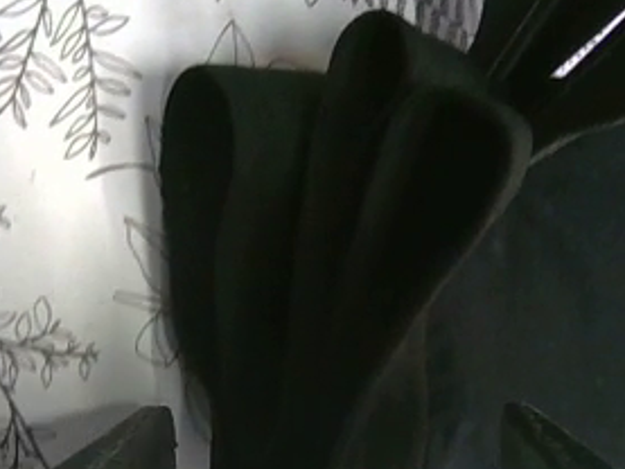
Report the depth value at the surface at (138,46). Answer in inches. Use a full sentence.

The surface at (138,46) appears at a camera distance of 5.9 inches.

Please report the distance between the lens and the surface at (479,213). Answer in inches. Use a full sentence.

The distance from the camera to the surface at (479,213) is 5.3 inches.

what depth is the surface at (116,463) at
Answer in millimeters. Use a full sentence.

The surface at (116,463) is at a depth of 113 millimeters.

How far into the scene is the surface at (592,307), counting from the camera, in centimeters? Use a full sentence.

From the lens, the surface at (592,307) is about 21.5 centimeters away.

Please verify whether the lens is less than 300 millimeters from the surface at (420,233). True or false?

true

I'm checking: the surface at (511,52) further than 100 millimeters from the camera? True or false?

true

